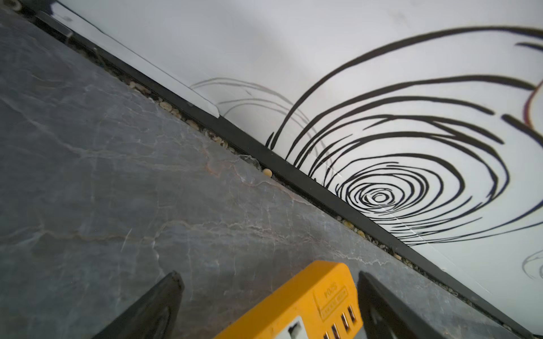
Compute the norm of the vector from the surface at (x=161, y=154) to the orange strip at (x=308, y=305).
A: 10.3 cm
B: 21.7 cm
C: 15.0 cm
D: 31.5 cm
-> C
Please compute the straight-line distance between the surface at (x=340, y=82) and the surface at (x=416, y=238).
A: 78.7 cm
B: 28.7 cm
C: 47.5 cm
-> B
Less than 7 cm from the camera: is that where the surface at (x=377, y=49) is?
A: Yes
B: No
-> B
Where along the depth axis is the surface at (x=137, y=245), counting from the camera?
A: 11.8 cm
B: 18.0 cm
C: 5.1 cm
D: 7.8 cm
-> A
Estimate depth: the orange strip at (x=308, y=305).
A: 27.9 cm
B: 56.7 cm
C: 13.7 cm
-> C
